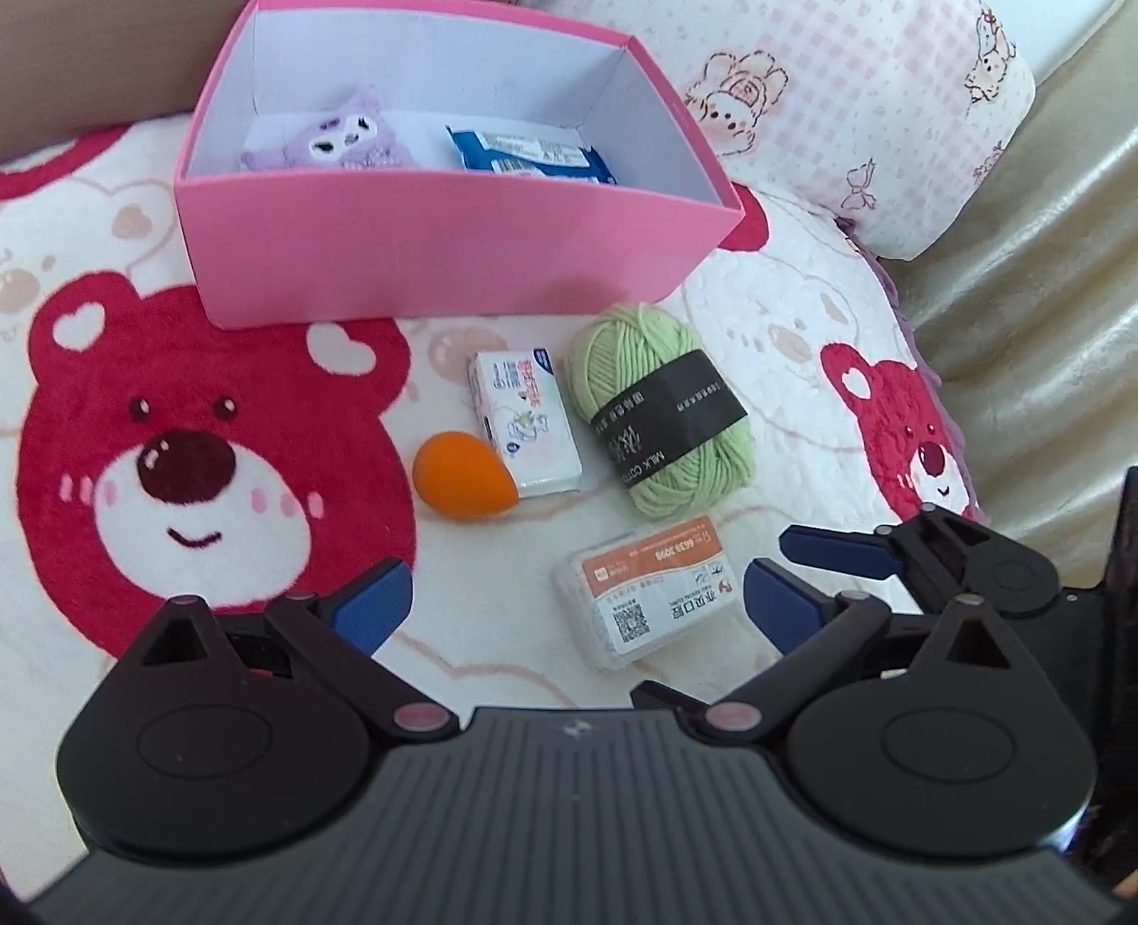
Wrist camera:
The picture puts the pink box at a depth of 9 inches.
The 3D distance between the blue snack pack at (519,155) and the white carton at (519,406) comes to 8 inches.
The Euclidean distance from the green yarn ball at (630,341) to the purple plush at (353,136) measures 8 inches.
